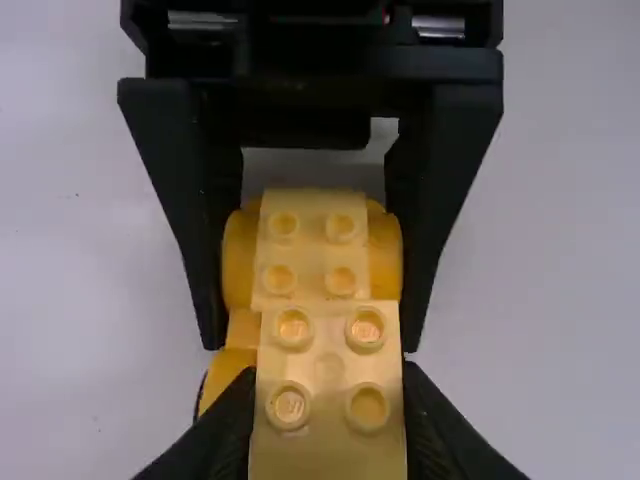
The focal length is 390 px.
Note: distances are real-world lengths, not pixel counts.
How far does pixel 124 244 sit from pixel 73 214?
0.092 ft

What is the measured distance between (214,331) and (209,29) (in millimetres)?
82

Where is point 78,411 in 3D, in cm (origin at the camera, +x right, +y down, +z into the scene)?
(-8.2, 5.5, 12.7)

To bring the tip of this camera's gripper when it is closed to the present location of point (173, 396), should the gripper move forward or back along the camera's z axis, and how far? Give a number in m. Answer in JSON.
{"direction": "forward", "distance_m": 0.035}

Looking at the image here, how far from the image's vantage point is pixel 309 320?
0.287 ft

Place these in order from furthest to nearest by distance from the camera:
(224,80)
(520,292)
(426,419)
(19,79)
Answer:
(19,79), (520,292), (224,80), (426,419)

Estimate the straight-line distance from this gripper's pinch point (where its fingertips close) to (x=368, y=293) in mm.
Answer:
25

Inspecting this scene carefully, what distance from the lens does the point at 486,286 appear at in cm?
15.0

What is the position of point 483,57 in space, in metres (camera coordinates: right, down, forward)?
(0.038, -0.046, 0.096)

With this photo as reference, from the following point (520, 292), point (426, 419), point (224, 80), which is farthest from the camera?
point (520, 292)

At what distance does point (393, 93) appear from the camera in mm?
103

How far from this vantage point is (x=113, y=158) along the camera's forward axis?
17.4 cm

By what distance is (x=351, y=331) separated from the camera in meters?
0.09

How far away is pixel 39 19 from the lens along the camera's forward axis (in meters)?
0.22

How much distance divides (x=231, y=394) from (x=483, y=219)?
0.420 ft

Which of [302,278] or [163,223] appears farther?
[163,223]

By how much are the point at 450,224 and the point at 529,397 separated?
7.3cm

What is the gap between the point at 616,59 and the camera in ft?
0.70

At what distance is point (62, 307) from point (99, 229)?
3.3 centimetres

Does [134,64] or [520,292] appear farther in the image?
[134,64]

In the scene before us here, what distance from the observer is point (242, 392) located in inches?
3.03

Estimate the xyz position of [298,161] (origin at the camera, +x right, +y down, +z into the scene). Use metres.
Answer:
(-0.014, -0.037, 0.175)

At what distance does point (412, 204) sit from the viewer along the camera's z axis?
109 mm

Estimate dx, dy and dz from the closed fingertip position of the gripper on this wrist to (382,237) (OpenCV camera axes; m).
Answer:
(0.015, -0.036, 0.016)

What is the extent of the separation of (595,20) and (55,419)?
32.5 centimetres

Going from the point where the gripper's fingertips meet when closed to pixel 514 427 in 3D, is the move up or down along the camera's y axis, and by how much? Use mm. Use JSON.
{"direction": "down", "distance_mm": 26}
